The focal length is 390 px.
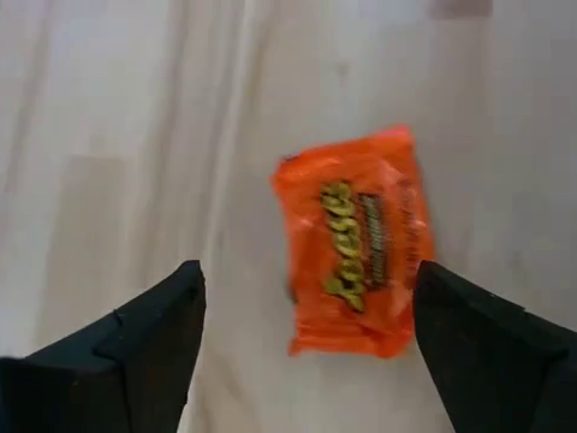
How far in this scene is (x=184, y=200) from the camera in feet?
0.53

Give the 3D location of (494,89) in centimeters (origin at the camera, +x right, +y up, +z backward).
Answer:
(6.7, 4.1, -12.8)

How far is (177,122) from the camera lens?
16.7 centimetres

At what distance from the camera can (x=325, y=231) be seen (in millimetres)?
126

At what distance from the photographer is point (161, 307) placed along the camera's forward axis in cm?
7.4

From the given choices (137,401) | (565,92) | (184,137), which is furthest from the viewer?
(184,137)

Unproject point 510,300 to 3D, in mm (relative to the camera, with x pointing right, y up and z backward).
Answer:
(67, -25, -119)

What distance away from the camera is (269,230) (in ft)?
0.48

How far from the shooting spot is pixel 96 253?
17.3 cm

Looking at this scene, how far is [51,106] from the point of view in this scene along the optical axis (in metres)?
0.20

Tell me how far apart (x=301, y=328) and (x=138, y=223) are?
8.6 centimetres

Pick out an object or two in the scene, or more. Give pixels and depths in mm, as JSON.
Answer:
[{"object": "orange candy packet", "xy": [357, 248], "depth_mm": 123}]

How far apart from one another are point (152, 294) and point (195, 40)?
0.13 m

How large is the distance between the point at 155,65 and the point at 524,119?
0.489ft

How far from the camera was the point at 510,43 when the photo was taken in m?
0.13

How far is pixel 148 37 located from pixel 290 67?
0.07 m

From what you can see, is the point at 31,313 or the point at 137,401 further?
the point at 31,313

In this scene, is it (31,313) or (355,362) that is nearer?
(355,362)
